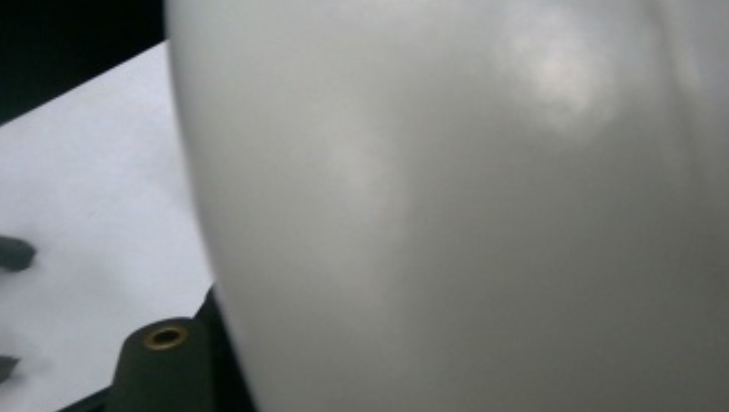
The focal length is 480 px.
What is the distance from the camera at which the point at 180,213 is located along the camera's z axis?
37.4 cm

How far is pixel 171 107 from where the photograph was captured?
1.490 feet

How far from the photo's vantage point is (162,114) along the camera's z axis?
0.449 m

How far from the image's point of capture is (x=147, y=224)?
369 millimetres

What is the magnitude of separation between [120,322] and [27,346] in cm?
5.7

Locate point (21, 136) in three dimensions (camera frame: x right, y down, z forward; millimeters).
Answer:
(-302, -61, 435)

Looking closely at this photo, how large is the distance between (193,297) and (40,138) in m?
0.231

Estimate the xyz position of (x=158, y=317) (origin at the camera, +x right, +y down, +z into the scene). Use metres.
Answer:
(-0.136, 0.074, 0.320)

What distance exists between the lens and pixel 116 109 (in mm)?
455

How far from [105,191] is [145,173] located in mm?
33

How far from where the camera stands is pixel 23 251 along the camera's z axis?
336 mm

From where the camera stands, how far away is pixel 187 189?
39.1 cm

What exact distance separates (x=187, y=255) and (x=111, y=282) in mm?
52

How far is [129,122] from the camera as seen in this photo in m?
0.443

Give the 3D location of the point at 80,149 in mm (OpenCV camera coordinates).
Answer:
(-243, -48, 423)

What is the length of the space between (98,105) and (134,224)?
15.8cm

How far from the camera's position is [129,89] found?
47.1 cm
